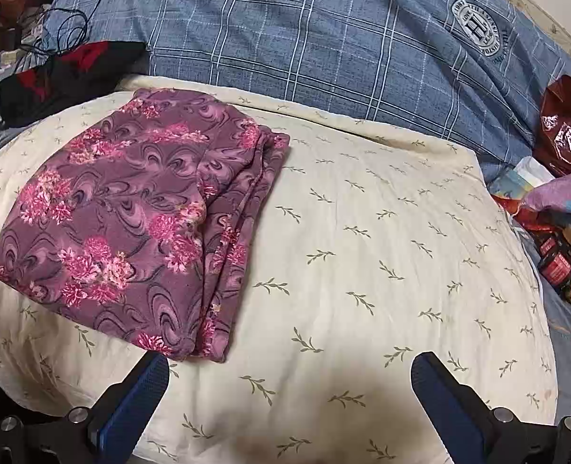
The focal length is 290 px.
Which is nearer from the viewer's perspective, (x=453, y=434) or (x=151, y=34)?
(x=453, y=434)

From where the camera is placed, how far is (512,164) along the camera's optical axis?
1.501ft

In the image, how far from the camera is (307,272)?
217mm

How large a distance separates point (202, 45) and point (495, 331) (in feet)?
1.979

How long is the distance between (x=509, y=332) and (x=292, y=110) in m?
0.444

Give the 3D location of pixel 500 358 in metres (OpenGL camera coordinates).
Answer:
(0.192, -0.105, -0.189)

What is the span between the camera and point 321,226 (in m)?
0.252

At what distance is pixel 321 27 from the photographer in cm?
41.5

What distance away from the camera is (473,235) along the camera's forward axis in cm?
29.4

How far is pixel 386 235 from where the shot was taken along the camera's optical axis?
0.852 ft

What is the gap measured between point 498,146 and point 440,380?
575 mm

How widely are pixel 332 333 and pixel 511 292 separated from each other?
0.710 feet

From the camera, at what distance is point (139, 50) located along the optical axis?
431 millimetres

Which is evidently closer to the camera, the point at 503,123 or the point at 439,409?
the point at 439,409

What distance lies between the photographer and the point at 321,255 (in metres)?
0.230

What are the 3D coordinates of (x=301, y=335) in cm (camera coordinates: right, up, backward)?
(1.0, -6.7, -18.3)

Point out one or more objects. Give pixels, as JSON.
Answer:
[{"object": "garment", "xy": [139, 232]}]

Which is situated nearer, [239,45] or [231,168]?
[231,168]
